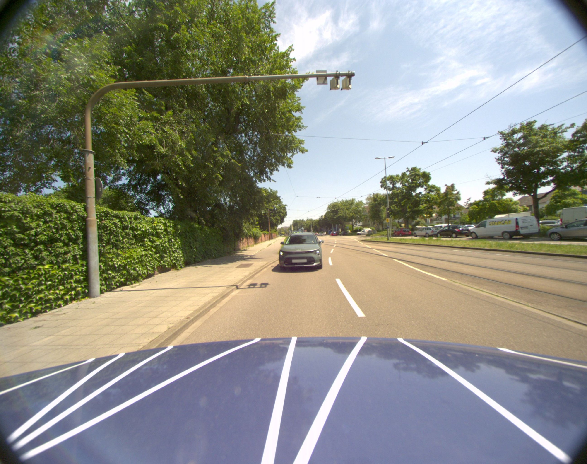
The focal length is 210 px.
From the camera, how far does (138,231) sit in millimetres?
6894

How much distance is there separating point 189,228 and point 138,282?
465cm

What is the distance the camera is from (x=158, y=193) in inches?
681

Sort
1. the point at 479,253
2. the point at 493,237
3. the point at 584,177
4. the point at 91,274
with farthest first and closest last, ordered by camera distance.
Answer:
1. the point at 493,237
2. the point at 584,177
3. the point at 479,253
4. the point at 91,274

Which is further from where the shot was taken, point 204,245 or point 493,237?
point 493,237

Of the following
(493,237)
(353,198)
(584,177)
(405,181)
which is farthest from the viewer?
(353,198)

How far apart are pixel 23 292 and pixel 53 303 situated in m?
0.58

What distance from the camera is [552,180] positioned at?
16.5 meters

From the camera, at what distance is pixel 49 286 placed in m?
4.36

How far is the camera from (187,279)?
25.5ft

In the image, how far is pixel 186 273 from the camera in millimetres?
9167

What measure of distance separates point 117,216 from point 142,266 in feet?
6.05

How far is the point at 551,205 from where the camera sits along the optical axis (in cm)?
3533

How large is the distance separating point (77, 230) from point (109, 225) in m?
0.87

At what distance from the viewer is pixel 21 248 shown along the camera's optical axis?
3.93 m

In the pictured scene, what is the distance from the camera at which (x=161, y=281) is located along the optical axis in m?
7.48

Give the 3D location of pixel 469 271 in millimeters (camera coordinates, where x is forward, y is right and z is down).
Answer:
(7293, 6185, 1324)

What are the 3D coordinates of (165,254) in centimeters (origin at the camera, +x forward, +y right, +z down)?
(852, -534, 84)

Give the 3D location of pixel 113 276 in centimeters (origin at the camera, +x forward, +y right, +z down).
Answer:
(599, -526, 123)

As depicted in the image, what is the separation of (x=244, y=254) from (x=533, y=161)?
24.5 m

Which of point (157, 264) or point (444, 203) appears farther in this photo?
point (444, 203)

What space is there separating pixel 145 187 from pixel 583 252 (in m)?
26.4
